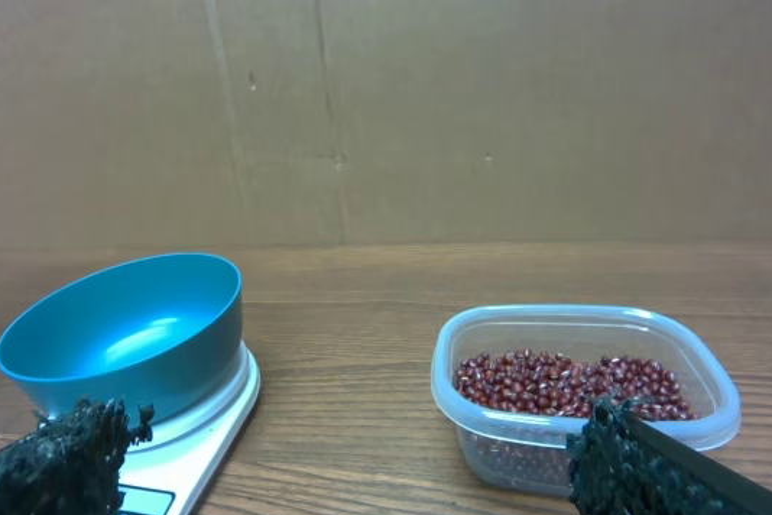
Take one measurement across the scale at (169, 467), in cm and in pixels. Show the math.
Physical size ≈ 5.0 cm
Edges: (160, 420), (223, 459)
Size in the image = √((223 - 160)² + (459 - 420)²) = 74 px
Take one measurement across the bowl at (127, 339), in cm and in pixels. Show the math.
Physical size ≈ 16.3 cm
Edges: (0, 337), (239, 337)
Size in the image = 239 - 0 = 239 px
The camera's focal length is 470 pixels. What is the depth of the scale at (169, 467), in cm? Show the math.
Depth = focal length × physical size / size in the image = 470 × 5.0 / 74 = 31.8 cm
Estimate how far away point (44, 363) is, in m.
0.345
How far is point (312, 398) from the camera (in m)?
0.380
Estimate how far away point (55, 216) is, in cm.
75.1
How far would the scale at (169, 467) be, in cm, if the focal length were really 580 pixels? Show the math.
Depth = focal length × physical size / size in the image = 580 × 5.0 / 74 = 39.2 cm
